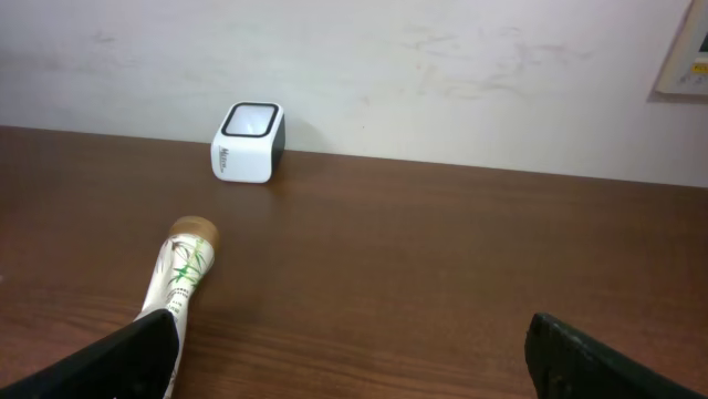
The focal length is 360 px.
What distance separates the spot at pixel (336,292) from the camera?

about 34.7 centimeters

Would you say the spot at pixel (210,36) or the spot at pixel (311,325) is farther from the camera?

the spot at pixel (210,36)

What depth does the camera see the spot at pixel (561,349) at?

about 7.9 centimeters

